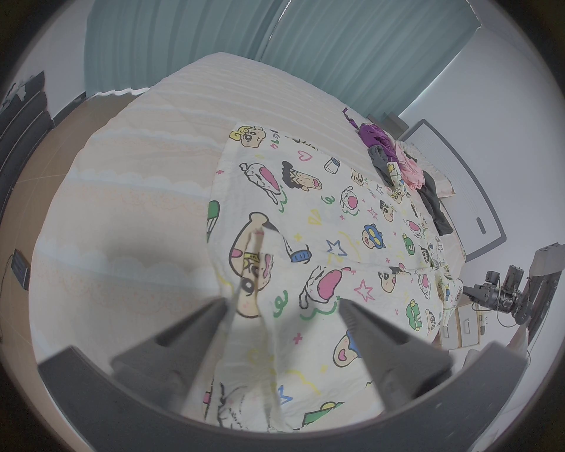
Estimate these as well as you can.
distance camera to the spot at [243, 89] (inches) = 11.3
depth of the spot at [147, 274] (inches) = 3.0
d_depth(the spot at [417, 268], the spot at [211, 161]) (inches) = 2.5
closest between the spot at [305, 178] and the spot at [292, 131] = spot at [305, 178]
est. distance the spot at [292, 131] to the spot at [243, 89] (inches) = 7.7
